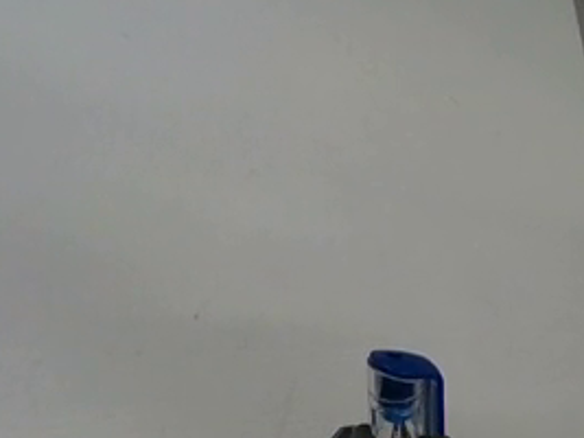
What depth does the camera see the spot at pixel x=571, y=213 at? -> 24.7 in
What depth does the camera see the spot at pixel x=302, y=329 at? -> 17.4 in
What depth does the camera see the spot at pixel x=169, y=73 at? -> 17.8 in
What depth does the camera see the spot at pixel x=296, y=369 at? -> 16.9 in
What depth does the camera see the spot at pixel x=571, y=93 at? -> 26.9 in
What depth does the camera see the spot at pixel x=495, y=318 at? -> 21.0 in
